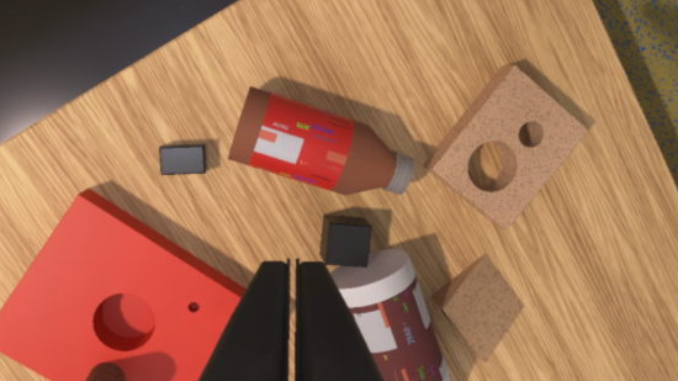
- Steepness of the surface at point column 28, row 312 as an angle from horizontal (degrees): 0
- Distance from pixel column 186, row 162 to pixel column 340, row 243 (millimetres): 130
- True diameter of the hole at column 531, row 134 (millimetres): 20
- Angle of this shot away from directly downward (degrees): 13
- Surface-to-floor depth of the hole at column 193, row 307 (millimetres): 9
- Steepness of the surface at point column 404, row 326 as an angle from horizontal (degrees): 15
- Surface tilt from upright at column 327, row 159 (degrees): 80
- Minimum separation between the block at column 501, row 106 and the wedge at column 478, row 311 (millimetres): 25
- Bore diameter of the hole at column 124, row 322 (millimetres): 46
